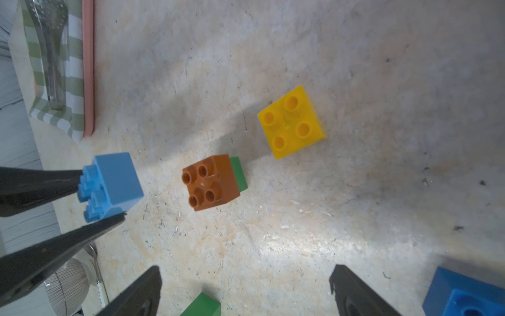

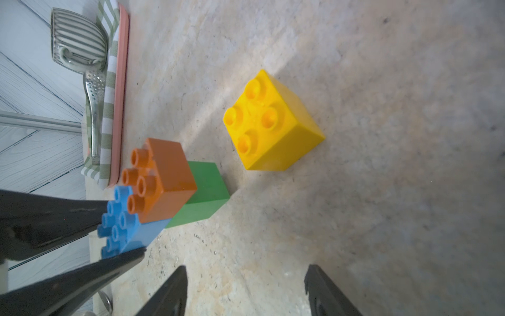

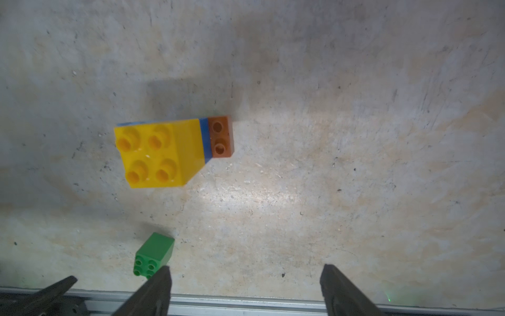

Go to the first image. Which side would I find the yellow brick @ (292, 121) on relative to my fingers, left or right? right
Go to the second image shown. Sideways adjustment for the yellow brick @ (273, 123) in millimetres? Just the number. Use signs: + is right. 9
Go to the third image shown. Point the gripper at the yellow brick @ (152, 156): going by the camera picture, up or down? up
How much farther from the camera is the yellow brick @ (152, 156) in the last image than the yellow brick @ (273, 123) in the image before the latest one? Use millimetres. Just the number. 23
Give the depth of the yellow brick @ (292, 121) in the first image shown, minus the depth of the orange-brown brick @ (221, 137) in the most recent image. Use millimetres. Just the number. -38
